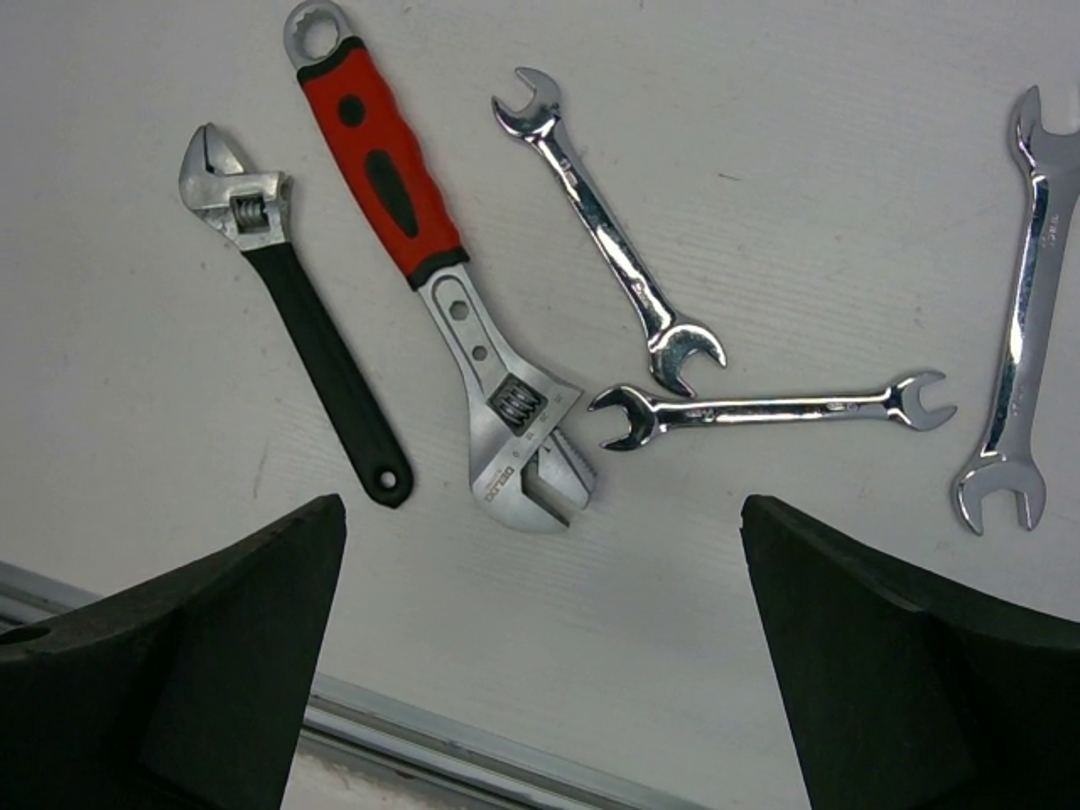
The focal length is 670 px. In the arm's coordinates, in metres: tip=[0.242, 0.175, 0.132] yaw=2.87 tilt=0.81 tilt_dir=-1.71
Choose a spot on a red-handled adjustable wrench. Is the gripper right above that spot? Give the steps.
Red-handled adjustable wrench: at (523, 463)
Where the gripper would land: (587, 449)
Error right in the image ≈ -0.026 m
Error up in the image ≈ -0.005 m
Image right, in the arm's axes = (cos(yaw), sin(yaw)) = (cos(2.87), sin(2.87)) = (-0.963, 0.268)
Image up, in the arm's axes = (-sin(yaw), cos(yaw)) = (-0.268, -0.963)
Move = error right × image right + error up × image up = -0.026 × (-0.963, 0.268) + (-0.005) × (-0.268, -0.963) = (0.026, -0.002) m
Goal = tip + move = (0.242, 0.175) + (0.026, -0.002) = (0.268, 0.173) m
Length of the move = √(0.026² + (-0.002)²) = 0.026 m
Lined up (within 0.02 m)? 0.026 ≥ 0.02, so no
